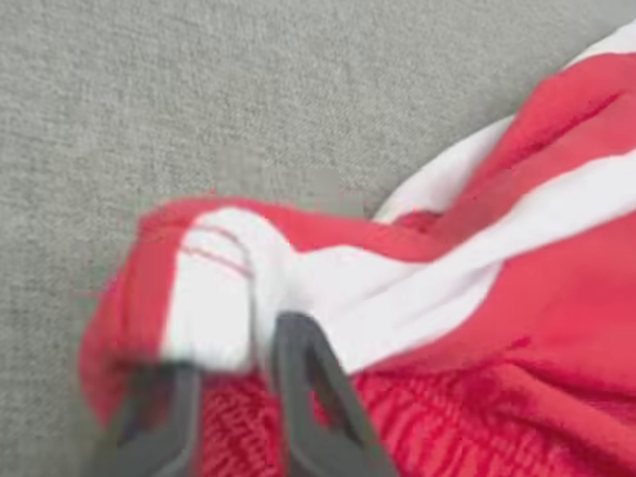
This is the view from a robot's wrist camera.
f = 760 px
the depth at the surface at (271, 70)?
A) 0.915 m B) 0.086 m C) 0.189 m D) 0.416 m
C) 0.189 m
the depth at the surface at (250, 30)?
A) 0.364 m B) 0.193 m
B) 0.193 m
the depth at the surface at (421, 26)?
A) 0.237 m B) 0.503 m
A) 0.237 m
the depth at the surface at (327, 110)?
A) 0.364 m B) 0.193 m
B) 0.193 m
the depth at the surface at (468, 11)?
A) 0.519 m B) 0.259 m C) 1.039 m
B) 0.259 m
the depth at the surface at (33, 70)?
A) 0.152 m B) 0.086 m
A) 0.152 m
